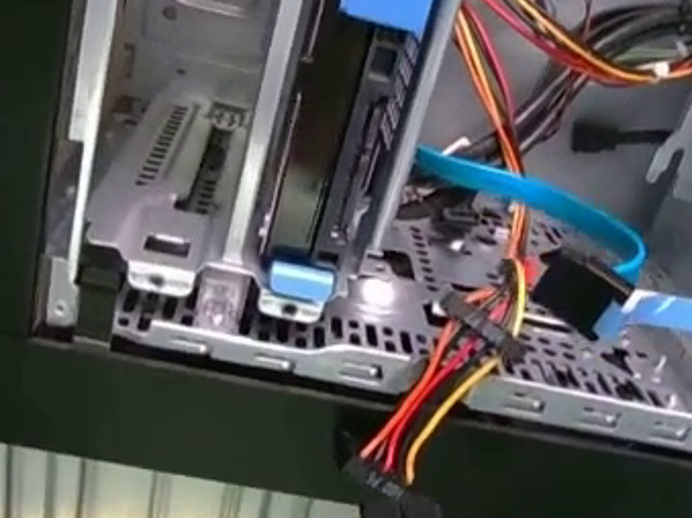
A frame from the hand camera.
the point at (209, 514) depth (cm): 46.6
distance from camera to the disk @ (360, 109) (cm): 20.0
the point at (188, 315) depth estimate (cm): 21.6
sensor-to-point at (327, 129) distance (cm): 20.2
the point at (221, 441) camera distance (cm): 22.0
the point at (299, 368) observed depth (cm): 21.6
